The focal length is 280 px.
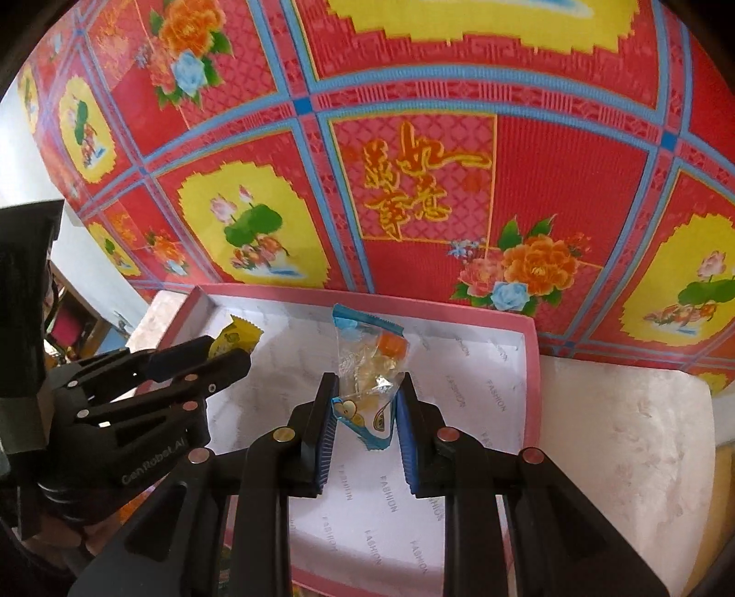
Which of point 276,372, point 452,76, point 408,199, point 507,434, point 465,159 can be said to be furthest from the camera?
point 276,372

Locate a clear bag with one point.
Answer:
(368, 368)

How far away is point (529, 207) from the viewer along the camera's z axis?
0.100 m

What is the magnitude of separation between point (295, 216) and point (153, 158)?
11.7 centimetres

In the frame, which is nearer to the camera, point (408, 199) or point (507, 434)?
point (408, 199)

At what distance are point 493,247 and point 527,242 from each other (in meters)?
0.017

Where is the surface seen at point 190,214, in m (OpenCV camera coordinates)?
(-0.130, -0.068, 0.168)

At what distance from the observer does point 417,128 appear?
0.091 meters

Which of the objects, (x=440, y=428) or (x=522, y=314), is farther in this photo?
(x=522, y=314)

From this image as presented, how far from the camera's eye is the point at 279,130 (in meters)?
0.104

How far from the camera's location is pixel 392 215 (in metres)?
0.129

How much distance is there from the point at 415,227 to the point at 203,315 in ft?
0.726

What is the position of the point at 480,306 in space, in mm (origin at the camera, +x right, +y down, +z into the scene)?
(67, -1, 159)

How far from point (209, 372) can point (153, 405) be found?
4.3 centimetres

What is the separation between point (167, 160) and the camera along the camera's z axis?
128 millimetres

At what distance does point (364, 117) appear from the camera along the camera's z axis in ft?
0.301

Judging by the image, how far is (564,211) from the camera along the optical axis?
9.3cm

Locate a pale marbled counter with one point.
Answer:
(634, 413)

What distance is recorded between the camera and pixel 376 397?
0.355 feet
